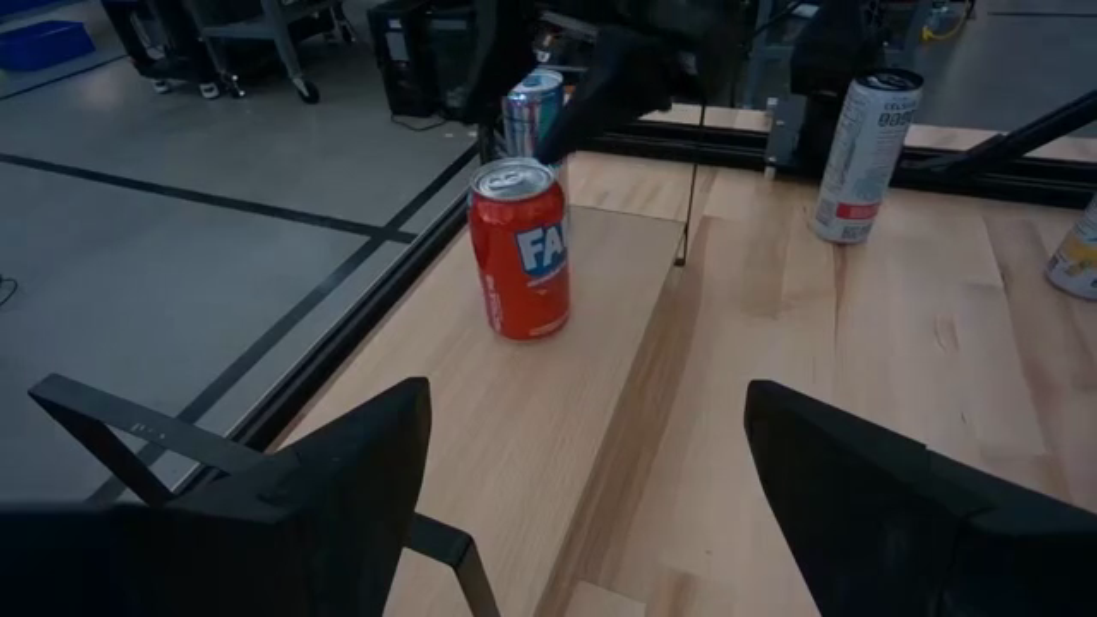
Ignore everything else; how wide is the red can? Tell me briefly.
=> Around 2.5in across.
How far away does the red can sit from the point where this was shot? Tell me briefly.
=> Estimated at 14.0in.
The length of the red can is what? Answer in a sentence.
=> I'd guess 5.1in.
